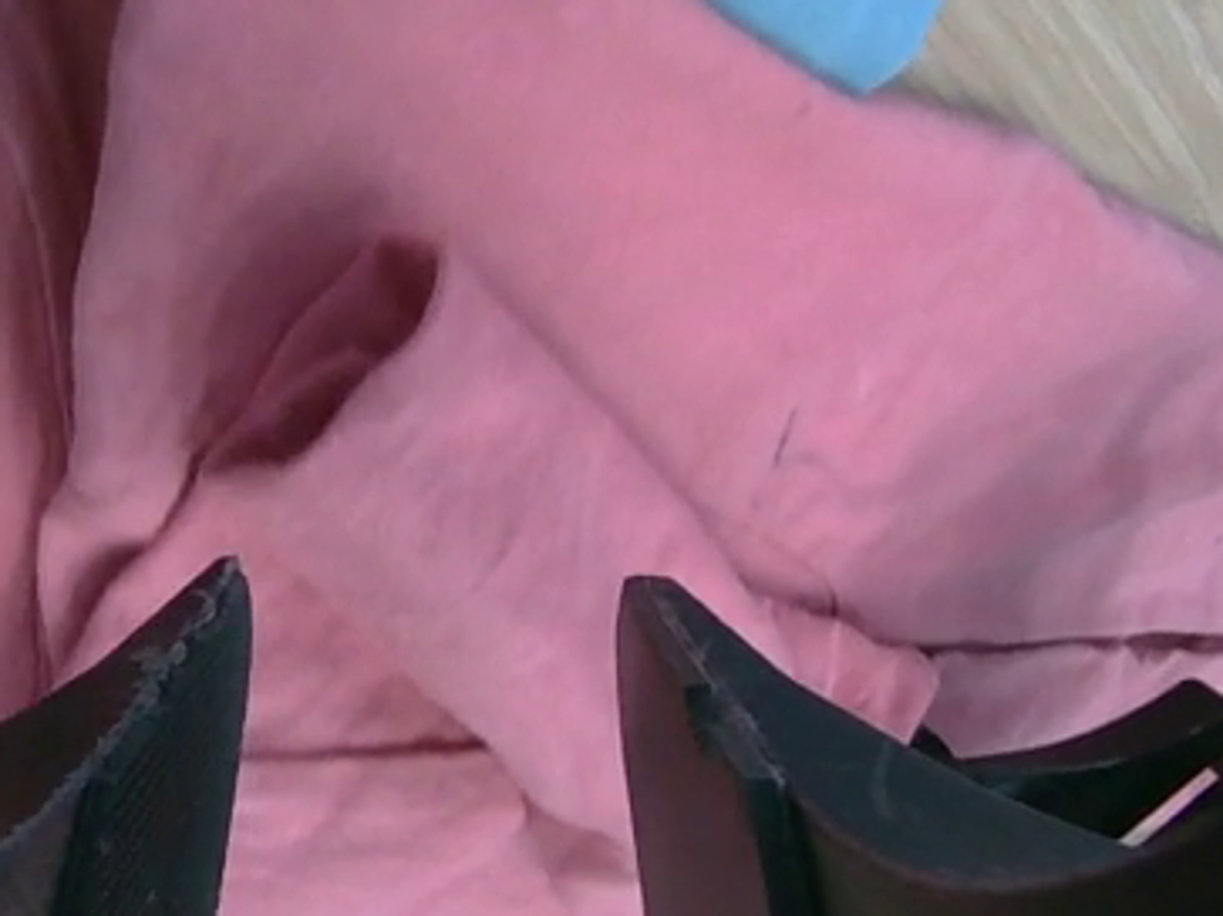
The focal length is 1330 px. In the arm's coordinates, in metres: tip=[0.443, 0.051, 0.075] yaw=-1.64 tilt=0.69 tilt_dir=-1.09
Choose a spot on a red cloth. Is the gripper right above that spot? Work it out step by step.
Red cloth: pixel (345, 234)
Going straight down, the gripper lands at: (328, 479)
Gap right in the picture ~ 0.018 m
Gap up in the picture ~ 0.021 m
Picture right, in the arm's axes = (cos(yaw), sin(yaw)) = (cos(-1.64), sin(-1.64)) = (-0.069, -0.998)
Picture up, in the arm's axes = (-sin(yaw), cos(yaw)) = (0.998, -0.069)
Move = gap right * picture right + gap up * picture up = 0.018 * (-0.069, -0.998) + 0.021 * (0.998, -0.069) = (0.020, -0.019) m
Target = tip + move = (0.443, 0.051) + (0.020, -0.019) = (0.463, 0.032) m
Length of the move = sqrt(0.020**2 + (-0.019)**2) = 0.028 m
Lined up (within 0.02 m)? 0.028 >= 0.02, so no
